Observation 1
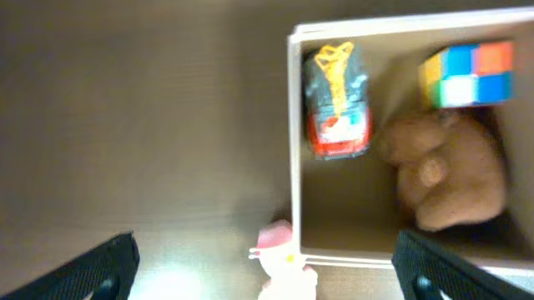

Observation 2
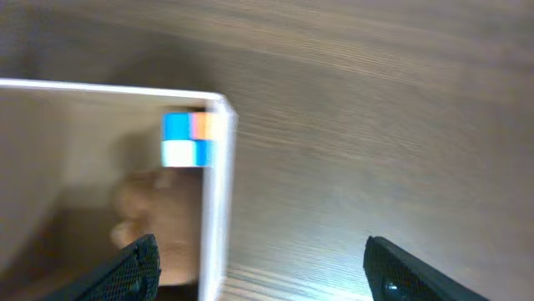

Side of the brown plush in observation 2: left.
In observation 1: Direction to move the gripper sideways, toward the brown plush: right.
